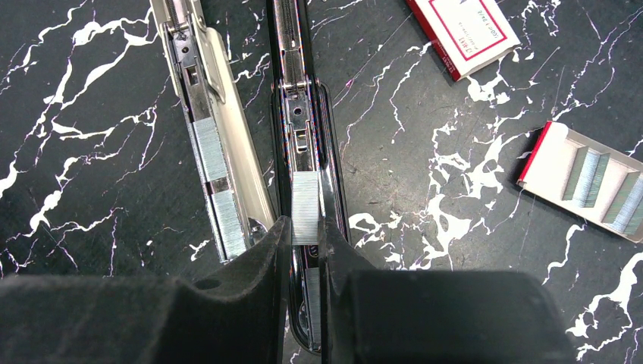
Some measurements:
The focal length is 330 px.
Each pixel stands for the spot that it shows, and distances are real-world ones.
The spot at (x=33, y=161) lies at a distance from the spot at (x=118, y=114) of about 0.064 metres.
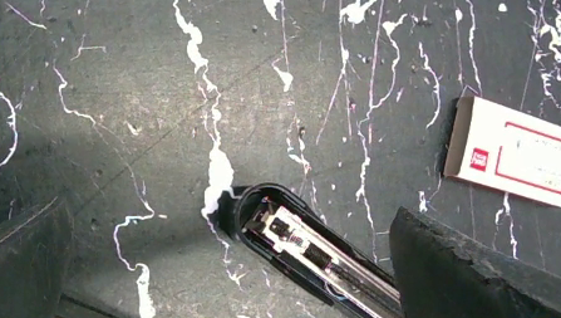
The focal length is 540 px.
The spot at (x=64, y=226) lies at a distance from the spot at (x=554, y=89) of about 0.254 metres.
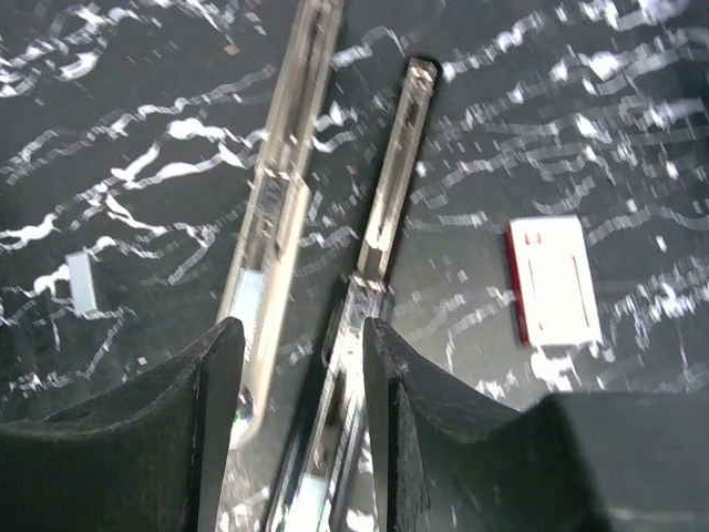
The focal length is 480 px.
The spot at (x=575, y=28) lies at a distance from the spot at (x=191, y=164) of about 0.267 metres.
